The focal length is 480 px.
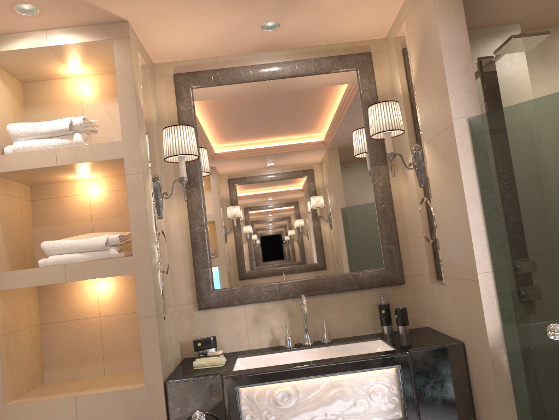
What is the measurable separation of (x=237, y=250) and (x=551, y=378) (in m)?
3.08

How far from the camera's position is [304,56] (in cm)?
277

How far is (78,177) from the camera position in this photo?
2476 mm

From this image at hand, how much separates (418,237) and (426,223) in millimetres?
175

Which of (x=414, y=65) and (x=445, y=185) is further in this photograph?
(x=414, y=65)

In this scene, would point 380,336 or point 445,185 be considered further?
point 380,336

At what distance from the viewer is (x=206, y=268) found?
8.54 feet

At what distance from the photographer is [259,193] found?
2.67m

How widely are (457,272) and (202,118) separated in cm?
156

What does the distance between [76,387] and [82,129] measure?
1197 mm

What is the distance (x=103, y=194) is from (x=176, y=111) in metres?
0.61

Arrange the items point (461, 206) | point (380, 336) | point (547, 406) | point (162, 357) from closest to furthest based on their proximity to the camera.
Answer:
point (461, 206)
point (162, 357)
point (380, 336)
point (547, 406)

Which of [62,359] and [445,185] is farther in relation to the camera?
[62,359]

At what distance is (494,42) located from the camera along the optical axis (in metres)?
2.80

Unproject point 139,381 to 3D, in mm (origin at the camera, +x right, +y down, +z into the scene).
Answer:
(-638, 782, 2204)

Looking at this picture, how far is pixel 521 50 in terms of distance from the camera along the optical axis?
2484mm

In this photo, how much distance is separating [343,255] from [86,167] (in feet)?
4.54

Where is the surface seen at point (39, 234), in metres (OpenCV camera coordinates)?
(-1.25, 0.13, 2.52)

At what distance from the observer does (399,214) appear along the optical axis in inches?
106

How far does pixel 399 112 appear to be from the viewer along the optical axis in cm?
243

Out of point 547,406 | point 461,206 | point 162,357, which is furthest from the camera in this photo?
point 547,406

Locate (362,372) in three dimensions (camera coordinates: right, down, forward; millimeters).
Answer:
(356, 696, 2083)

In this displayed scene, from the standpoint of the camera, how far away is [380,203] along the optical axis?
8.72ft
